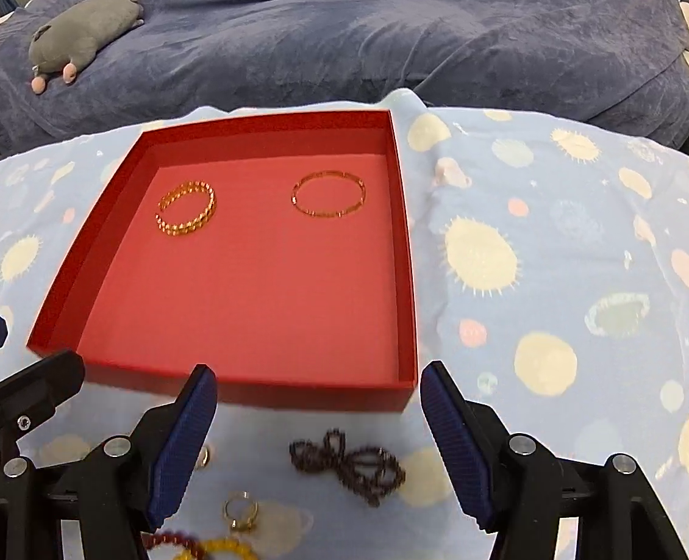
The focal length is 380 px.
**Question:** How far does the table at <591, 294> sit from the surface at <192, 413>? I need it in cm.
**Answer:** 27.9

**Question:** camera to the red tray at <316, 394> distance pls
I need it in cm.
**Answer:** 18.0

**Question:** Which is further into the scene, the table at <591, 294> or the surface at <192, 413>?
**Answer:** table at <591, 294>

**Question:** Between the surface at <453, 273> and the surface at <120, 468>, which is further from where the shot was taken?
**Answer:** surface at <453, 273>

